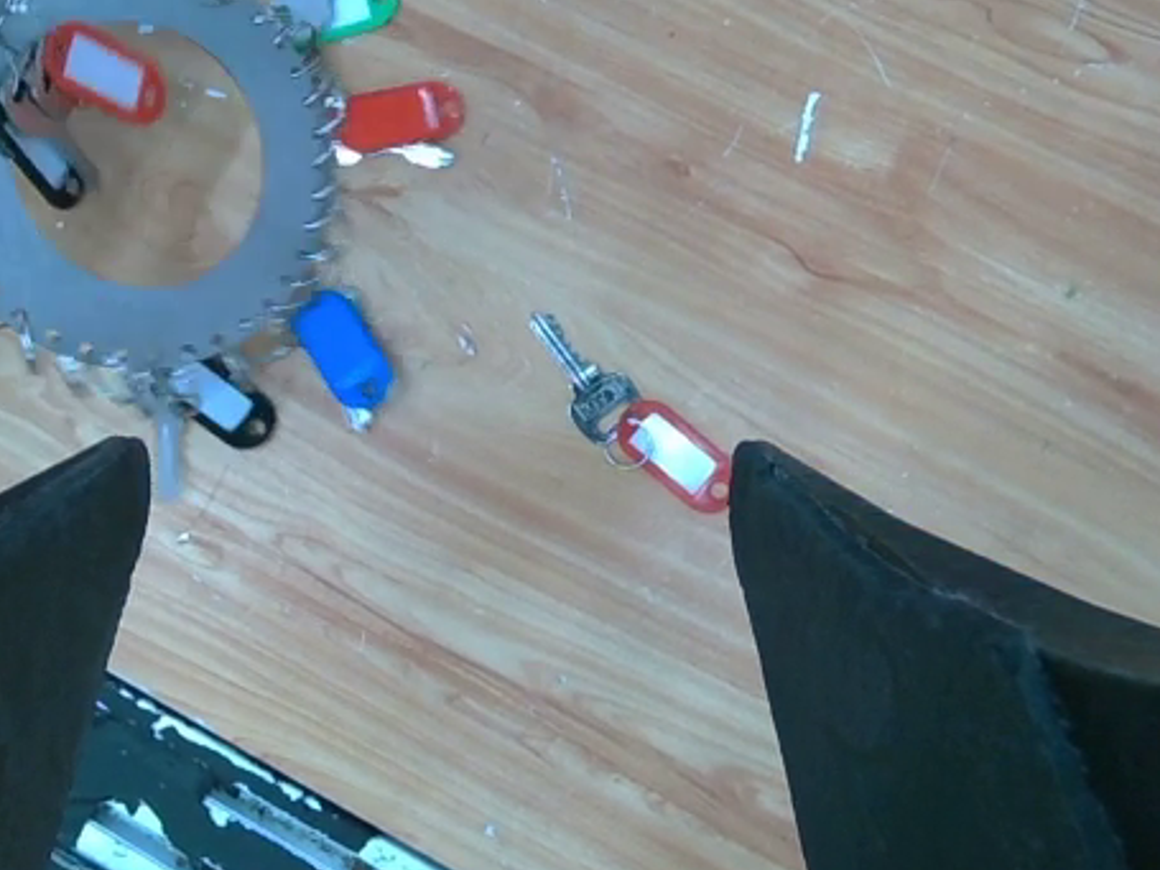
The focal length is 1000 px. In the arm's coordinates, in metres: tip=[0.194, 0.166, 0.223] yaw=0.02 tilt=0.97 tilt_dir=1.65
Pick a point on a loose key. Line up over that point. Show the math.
Loose key: at (602, 401)
Where the gripper would land: (513, 450)
Error right in the picture ≈ 0.032 m
Error up in the picture ≈ 0.017 m
Picture right, in the arm's axes = (cos(yaw), sin(yaw)) = (cos(0.02), sin(0.02)) = (1.000, 0.020)
Picture up, in the arm's axes = (-sin(yaw), cos(yaw)) = (-0.020, 1.000)
Move = error right × picture right + error up × picture up = 0.032 × (1.000, 0.020) + 0.017 × (-0.020, 1.000) = (0.032, 0.018) m
Target = tip + move = (0.194, 0.166) + (0.032, 0.018) = (0.226, 0.184) m
Distance to move = √(0.032² + 0.018²) = 0.037 m
Lined up before moving (within 0.02 m)? 0.037 ≥ 0.02, so no
